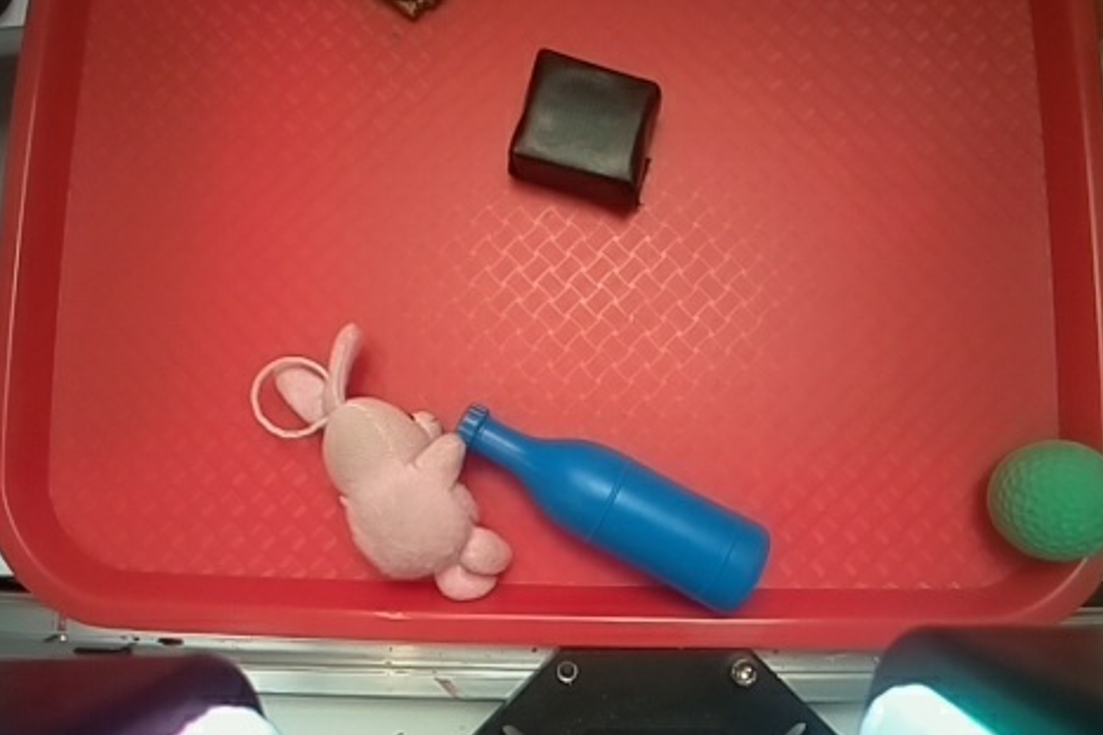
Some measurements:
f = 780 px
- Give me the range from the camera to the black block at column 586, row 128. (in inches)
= 11.1
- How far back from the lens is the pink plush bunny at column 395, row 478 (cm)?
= 27.0
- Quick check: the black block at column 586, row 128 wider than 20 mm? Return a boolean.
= true
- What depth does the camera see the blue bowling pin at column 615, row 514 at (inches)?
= 10.5
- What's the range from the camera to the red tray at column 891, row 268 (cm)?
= 29.1
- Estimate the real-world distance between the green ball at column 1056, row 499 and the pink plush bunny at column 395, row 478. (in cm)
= 22.5
